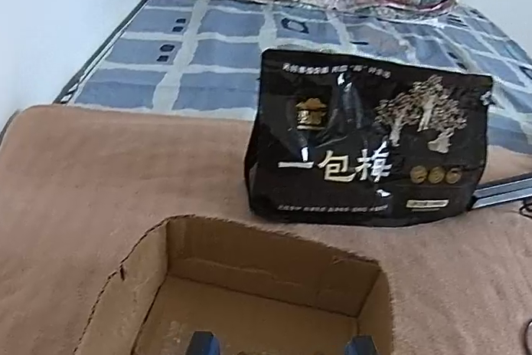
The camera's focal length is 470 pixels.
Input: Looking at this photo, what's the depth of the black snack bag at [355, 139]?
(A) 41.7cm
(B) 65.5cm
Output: A
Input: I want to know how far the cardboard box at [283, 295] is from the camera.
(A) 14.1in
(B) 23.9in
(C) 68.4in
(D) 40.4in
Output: A
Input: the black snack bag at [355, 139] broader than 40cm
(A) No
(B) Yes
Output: A
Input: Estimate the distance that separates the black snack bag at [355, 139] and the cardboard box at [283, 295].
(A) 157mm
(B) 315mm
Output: A
